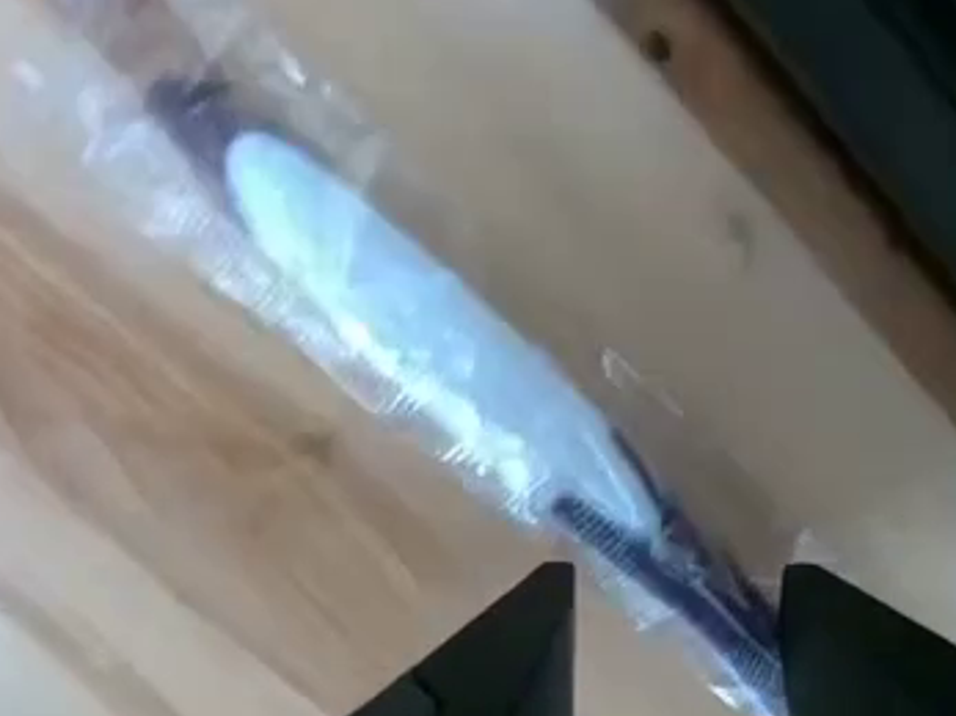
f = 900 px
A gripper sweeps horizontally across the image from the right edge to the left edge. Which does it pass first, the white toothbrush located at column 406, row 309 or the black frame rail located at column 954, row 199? the black frame rail
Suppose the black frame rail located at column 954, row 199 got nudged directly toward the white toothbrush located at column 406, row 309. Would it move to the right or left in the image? left
